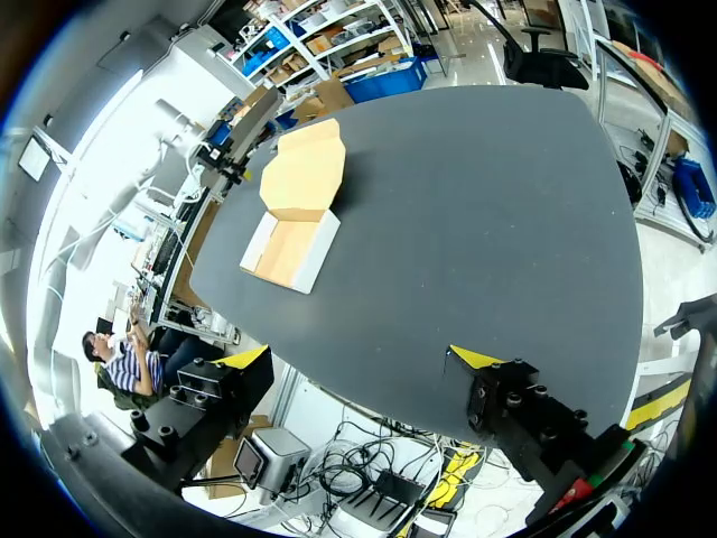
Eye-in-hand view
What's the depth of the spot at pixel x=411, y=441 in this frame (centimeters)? approx. 75.6cm
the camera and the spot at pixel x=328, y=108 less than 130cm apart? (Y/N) N
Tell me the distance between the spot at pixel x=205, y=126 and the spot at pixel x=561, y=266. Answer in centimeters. approx. 397.1cm
